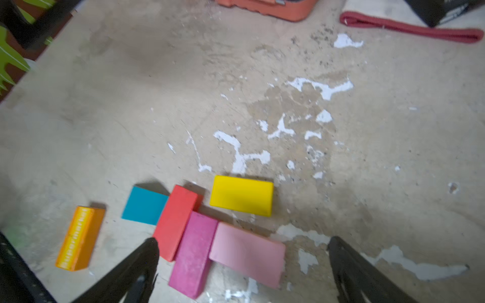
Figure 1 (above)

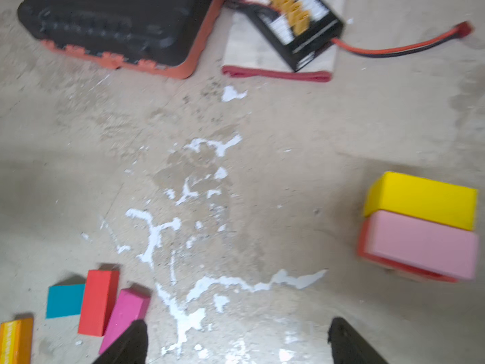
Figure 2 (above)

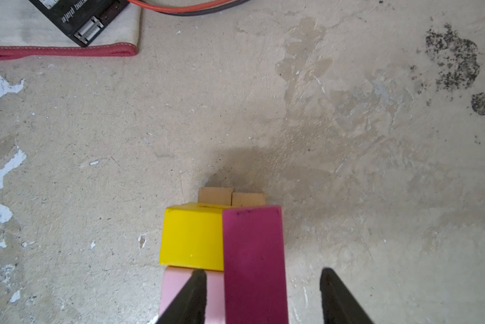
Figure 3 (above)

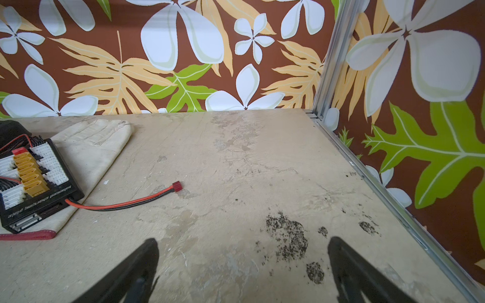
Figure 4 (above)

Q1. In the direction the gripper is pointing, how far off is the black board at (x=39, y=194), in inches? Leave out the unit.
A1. 4.2

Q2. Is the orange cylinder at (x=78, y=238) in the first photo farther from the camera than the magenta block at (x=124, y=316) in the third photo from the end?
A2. no

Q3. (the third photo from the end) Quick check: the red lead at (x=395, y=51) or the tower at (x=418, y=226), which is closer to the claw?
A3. tower

